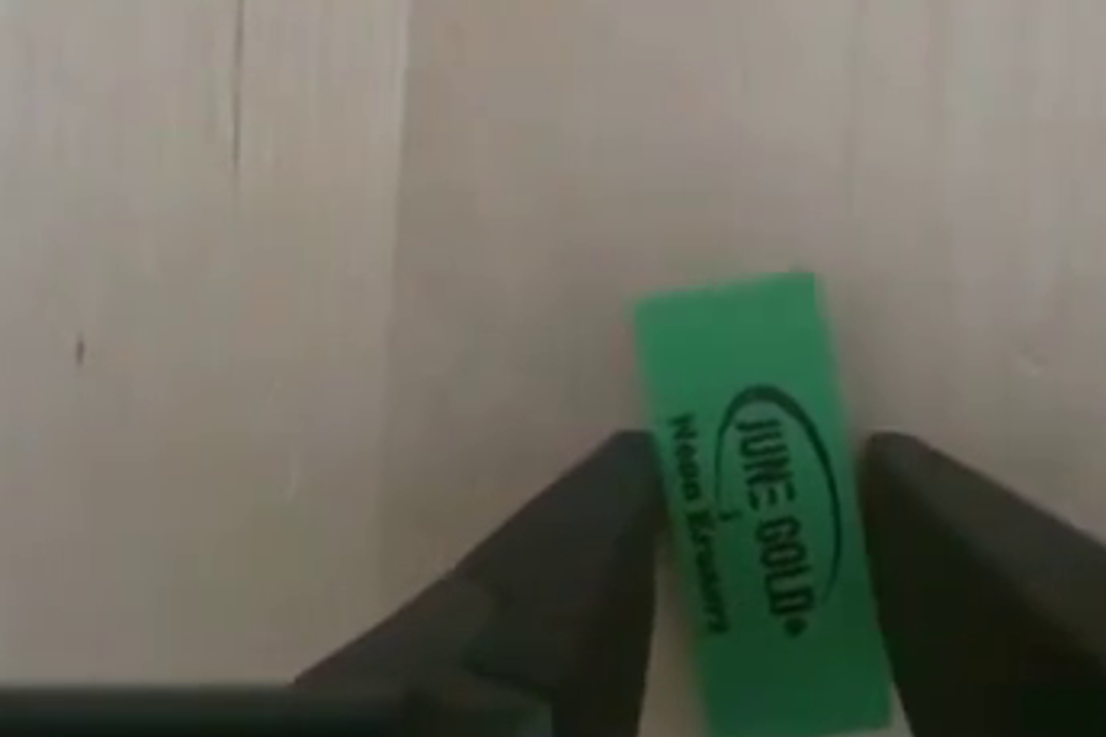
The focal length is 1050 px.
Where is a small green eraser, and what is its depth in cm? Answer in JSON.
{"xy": [754, 514], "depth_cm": 9.4}
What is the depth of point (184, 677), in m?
0.101
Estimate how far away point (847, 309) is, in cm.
9.7
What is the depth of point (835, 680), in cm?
9.5
